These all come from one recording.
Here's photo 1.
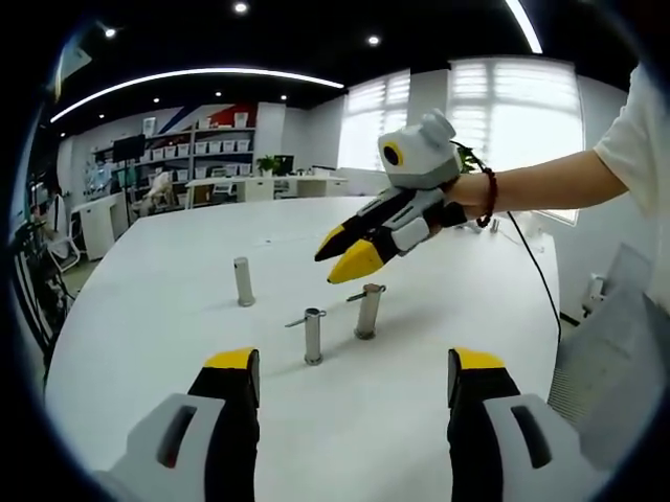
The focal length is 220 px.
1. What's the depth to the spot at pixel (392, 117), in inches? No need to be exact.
118 in
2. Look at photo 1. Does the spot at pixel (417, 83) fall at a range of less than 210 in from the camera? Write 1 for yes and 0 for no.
1
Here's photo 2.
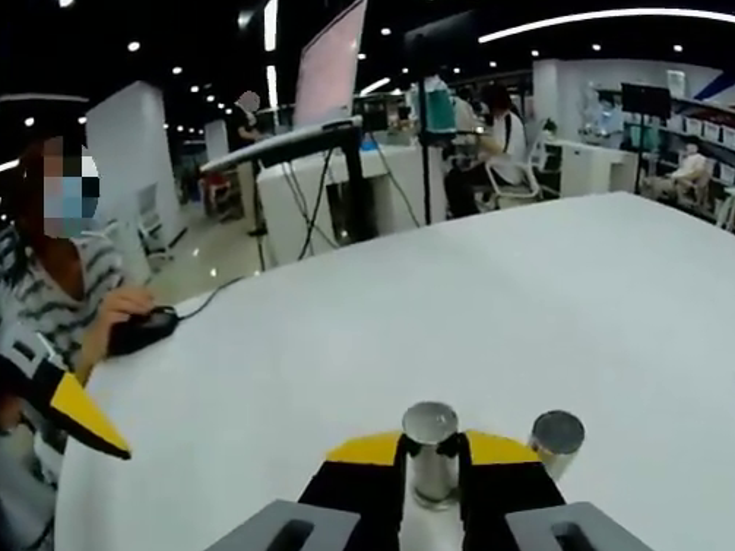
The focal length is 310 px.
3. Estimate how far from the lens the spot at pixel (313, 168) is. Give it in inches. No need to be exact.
68 in
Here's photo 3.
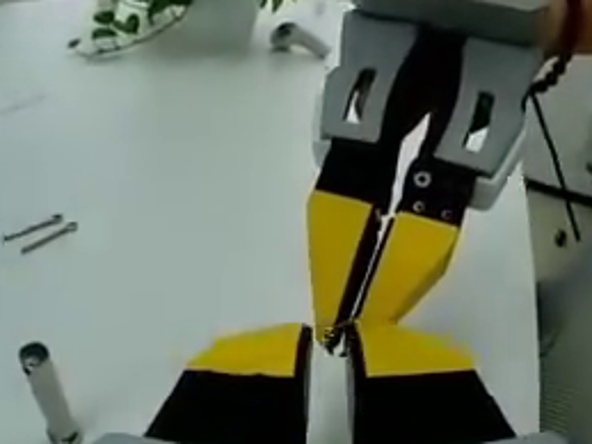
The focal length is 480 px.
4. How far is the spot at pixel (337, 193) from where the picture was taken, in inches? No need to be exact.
6 in
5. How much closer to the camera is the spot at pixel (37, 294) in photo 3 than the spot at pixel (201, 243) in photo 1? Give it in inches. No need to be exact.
7 in
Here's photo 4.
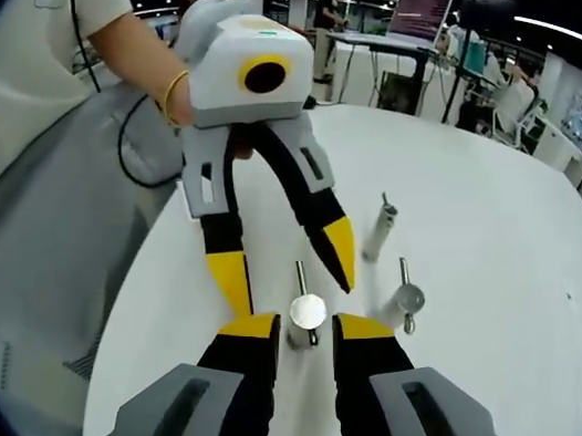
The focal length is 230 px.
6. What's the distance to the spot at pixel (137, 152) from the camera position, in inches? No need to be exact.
10 in
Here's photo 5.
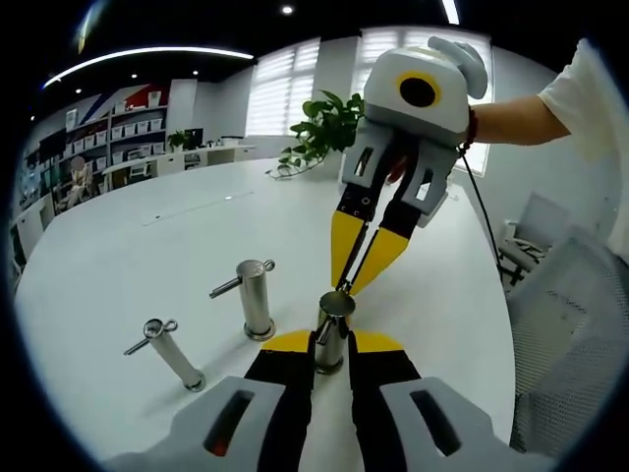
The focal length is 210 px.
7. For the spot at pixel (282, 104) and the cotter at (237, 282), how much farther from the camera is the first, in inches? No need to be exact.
112 in
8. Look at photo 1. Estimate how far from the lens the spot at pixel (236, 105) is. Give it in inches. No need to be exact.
150 in
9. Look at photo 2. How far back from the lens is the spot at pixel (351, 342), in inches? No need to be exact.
10 in
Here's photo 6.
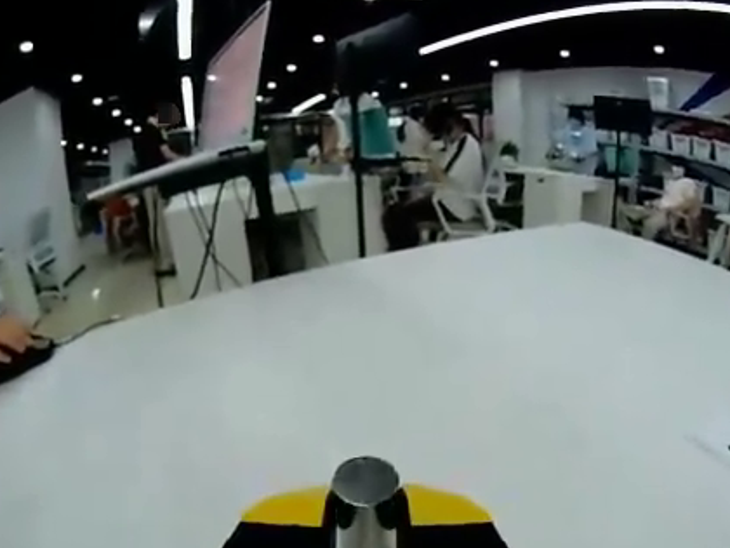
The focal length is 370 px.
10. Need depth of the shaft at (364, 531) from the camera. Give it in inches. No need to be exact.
4 in
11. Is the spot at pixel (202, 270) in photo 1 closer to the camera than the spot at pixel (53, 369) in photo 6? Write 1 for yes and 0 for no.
0
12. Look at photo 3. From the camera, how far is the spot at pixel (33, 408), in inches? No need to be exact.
8 in
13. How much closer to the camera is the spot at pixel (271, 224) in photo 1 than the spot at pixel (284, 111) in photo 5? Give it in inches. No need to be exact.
92 in
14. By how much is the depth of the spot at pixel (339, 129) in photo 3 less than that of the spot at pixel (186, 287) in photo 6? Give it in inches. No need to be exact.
64 in
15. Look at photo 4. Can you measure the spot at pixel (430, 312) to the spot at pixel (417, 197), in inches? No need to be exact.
6 in
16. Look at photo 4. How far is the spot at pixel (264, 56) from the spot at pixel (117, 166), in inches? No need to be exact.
10 in
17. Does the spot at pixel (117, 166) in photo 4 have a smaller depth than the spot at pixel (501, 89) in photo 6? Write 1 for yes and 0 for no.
1
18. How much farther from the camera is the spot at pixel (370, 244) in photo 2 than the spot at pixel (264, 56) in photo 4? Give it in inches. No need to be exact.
13 in
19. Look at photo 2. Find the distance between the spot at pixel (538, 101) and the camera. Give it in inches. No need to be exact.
174 in
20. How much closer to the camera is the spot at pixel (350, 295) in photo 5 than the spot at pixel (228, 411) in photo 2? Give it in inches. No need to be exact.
3 in
